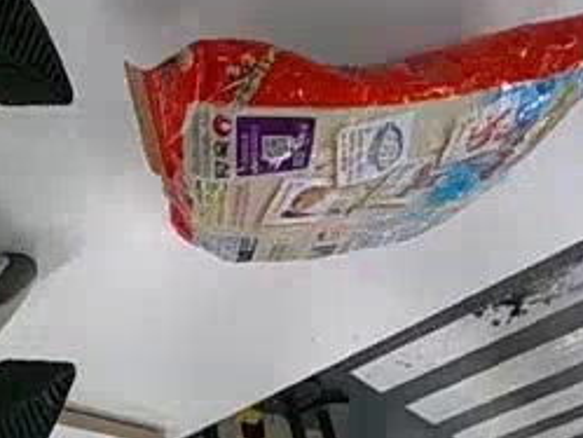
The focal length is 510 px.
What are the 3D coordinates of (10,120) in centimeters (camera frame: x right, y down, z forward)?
(-13.9, -4.9, 24.2)

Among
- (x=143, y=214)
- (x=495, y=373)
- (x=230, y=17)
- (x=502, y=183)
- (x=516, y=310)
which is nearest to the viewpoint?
(x=230, y=17)

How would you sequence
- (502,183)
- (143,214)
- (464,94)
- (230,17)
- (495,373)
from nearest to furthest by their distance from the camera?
1. (464,94)
2. (230,17)
3. (143,214)
4. (502,183)
5. (495,373)

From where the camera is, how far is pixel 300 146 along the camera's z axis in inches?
7.66

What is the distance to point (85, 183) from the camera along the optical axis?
0.28 metres

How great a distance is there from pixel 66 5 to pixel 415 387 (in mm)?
2818

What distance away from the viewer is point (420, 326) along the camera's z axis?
222.2 centimetres

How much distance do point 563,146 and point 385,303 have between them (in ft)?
0.62

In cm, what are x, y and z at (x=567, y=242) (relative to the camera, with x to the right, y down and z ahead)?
(24.6, 2.1, 47.1)

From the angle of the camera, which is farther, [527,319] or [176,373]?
[527,319]

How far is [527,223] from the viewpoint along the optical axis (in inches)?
16.95

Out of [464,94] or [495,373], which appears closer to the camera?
[464,94]

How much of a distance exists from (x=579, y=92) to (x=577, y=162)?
0.17 metres

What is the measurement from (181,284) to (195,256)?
0.03 m

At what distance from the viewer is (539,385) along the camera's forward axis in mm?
3211

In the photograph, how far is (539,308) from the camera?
237.8 centimetres

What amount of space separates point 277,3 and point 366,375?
7.971 ft

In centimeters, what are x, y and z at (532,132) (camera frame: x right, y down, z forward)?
(11.0, -4.0, 24.3)

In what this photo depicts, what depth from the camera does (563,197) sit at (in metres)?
0.42

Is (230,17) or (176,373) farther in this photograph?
(176,373)

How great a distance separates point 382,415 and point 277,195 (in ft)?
9.91

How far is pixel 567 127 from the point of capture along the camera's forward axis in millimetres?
356

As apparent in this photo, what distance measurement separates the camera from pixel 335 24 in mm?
254
